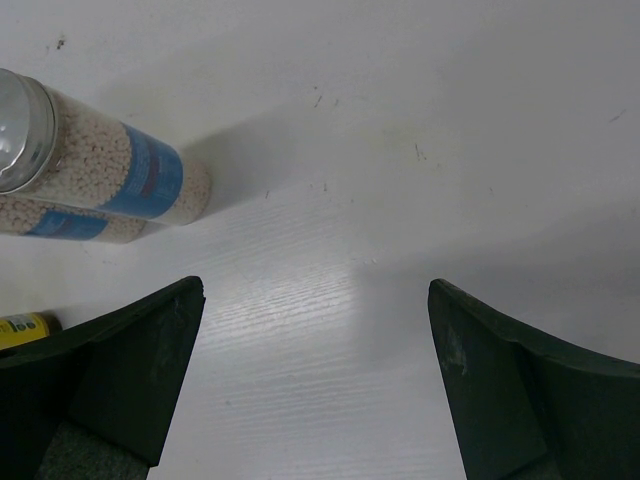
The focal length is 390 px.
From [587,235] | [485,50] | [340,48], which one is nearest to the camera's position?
[587,235]

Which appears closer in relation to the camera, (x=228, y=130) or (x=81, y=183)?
(x=81, y=183)

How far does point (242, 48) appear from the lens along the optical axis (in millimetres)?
319

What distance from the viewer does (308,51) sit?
0.996 ft

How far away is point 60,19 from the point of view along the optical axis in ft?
1.235

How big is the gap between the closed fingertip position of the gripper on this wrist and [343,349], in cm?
14.1

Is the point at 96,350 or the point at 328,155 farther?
the point at 328,155

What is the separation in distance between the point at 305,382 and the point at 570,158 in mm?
233

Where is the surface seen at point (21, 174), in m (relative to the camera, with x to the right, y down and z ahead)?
(-0.143, -0.029, 0.181)

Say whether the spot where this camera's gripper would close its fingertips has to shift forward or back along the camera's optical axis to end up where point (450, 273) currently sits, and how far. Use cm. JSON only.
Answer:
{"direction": "forward", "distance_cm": 11.2}

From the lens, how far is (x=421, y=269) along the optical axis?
0.874 feet

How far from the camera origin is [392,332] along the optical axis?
26.8 centimetres

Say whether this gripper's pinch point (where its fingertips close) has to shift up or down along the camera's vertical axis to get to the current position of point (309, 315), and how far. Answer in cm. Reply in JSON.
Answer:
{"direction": "down", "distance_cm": 3.8}

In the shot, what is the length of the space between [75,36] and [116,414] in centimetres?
40.9

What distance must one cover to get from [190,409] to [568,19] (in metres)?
0.387

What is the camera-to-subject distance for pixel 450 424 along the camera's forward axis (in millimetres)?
253

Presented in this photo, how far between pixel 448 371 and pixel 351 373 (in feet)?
0.526

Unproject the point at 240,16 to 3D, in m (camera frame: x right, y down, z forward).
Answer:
(-0.073, -0.183, 0.323)

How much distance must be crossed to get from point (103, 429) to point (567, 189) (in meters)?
0.268

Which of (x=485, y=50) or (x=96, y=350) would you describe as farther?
(x=485, y=50)

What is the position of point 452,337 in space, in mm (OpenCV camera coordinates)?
(37, 30, 118)

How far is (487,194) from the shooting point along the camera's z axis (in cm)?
25.9

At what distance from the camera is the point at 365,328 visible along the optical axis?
0.273 metres

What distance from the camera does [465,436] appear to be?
0.107 meters

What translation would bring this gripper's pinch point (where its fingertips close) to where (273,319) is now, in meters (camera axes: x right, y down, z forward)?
(-0.035, 0.042, 0.142)

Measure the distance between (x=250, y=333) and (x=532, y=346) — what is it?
242mm

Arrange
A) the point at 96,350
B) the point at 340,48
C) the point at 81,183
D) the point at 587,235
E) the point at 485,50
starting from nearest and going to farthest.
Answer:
1. the point at 96,350
2. the point at 81,183
3. the point at 587,235
4. the point at 485,50
5. the point at 340,48
